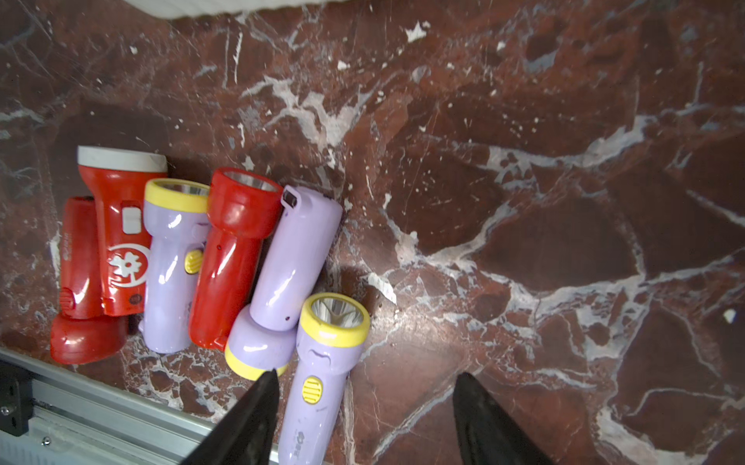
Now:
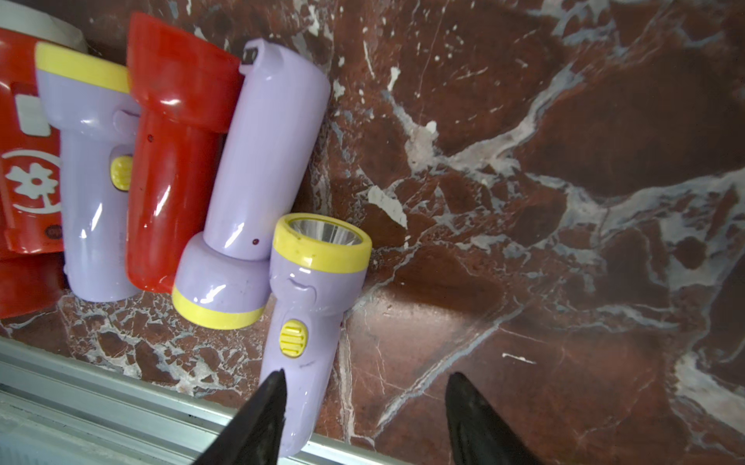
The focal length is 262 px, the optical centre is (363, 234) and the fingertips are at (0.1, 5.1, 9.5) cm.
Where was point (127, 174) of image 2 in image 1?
[196, 264]
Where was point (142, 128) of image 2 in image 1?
[213, 241]
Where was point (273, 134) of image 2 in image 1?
[303, 249]
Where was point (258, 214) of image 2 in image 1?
[290, 300]
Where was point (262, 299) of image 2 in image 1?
[289, 357]
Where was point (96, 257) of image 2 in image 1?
[167, 320]
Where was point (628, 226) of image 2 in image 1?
[554, 312]
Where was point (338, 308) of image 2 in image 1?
[345, 368]
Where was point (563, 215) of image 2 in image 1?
[509, 302]
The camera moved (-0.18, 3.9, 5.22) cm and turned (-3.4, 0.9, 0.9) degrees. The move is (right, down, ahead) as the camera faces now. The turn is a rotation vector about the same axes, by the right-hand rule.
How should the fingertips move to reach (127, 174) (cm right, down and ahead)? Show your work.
Same point in image 1: (196, 264)
Lens distortion: small, but non-square pixels can throw off triangulation
Depth ≈ 13.8 cm
Right of the camera ≈ -12.4 cm
Down from the camera ≈ -2.9 cm
From the fingertips = (right, down, depth) - fingertips = (-12.4, -2.9, 13.8) - (0.1, 5.1, 9.5) = (-12.5, -8.0, 4.3) cm
Is that point where the fingertips would close? no
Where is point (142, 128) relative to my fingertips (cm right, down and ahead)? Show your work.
Same point in image 1: (213, 241)
Lens distortion: small, but non-square pixels can throw off triangulation
Depth ≈ 12.1 cm
Right of the camera ≈ -10.2 cm
Down from the camera ≈ -4.6 cm
From the fingertips = (right, down, depth) - fingertips = (-10.2, -4.6, 12.1) - (0.1, 5.1, 9.5) = (-10.3, -9.7, 2.6) cm
Is that point where the fingertips would close? no
